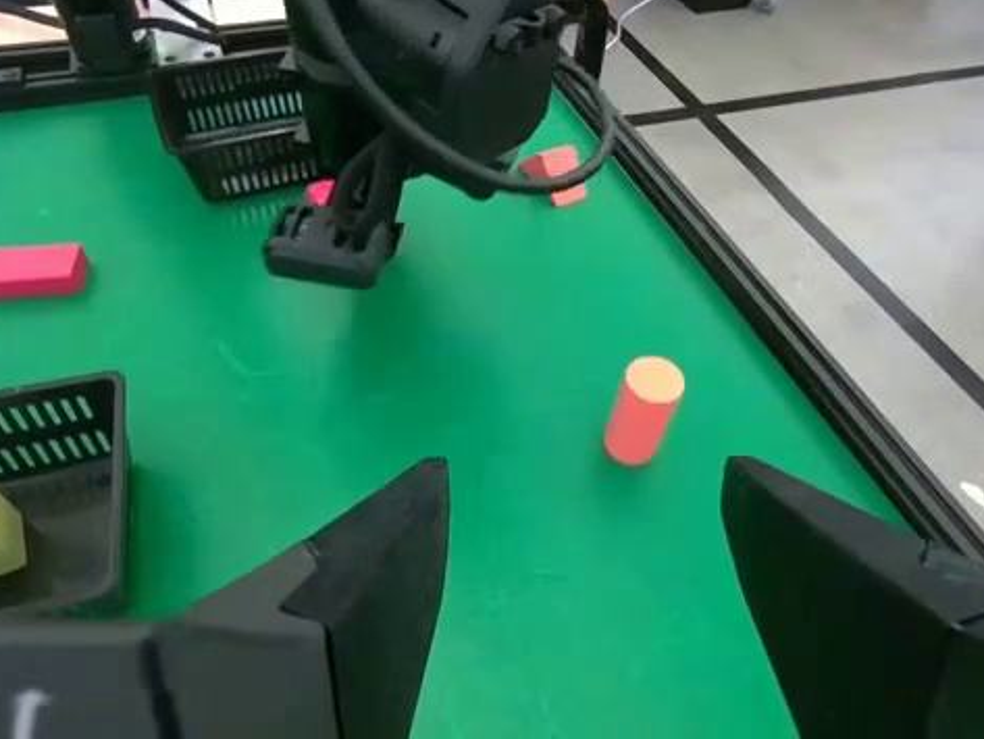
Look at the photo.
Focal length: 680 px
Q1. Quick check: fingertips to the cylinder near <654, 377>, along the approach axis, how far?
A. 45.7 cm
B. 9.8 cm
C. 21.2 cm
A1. C. 21.2 cm

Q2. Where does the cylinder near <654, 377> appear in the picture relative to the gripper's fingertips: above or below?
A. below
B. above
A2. B. above

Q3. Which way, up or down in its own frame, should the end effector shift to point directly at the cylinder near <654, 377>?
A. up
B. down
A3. B. down

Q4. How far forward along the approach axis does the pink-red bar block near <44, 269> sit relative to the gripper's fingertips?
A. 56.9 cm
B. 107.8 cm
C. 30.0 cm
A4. C. 30.0 cm

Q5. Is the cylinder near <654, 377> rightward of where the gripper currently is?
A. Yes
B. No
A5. A. Yes

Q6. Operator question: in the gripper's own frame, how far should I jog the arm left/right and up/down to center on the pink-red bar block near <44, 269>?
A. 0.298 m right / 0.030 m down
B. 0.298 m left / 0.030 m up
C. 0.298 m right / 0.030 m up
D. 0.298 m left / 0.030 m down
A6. D. 0.298 m left / 0.030 m down

